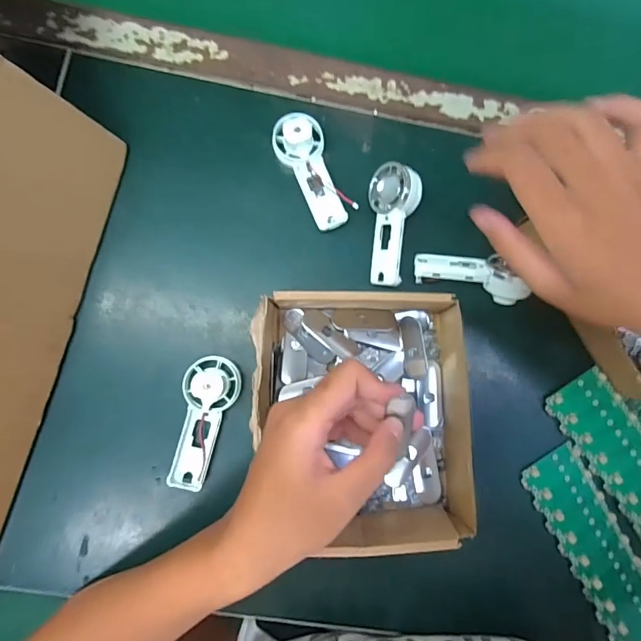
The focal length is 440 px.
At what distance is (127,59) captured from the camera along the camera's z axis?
1.176 ft

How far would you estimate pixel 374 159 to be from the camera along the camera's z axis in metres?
0.35

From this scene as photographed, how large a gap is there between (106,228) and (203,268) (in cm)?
7.9

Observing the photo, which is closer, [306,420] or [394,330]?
[306,420]

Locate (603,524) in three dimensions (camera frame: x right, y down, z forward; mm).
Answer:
(225, 160, 335)

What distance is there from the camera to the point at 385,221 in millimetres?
334

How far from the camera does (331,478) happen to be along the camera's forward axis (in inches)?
9.08

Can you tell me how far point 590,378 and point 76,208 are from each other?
0.41 meters

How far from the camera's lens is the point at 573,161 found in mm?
205

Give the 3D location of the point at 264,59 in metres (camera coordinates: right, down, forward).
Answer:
(-0.046, -0.223, 0.364)

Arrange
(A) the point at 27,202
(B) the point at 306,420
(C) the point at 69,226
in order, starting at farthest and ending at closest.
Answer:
(C) the point at 69,226 > (A) the point at 27,202 > (B) the point at 306,420

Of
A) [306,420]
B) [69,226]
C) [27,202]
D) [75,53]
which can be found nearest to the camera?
[306,420]

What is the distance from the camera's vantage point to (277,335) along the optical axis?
0.34 meters

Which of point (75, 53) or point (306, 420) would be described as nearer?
point (306, 420)

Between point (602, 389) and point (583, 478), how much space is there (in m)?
0.07

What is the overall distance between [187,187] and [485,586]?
412mm

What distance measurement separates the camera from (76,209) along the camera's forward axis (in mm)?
320

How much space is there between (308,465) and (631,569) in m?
0.30

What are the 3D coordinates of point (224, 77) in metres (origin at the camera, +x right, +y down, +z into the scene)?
(-0.078, -0.203, 0.359)

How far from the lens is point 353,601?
0.37 m

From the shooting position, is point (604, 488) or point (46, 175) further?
point (604, 488)

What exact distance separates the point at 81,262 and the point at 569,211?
32.5 cm

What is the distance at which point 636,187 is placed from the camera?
0.656 feet
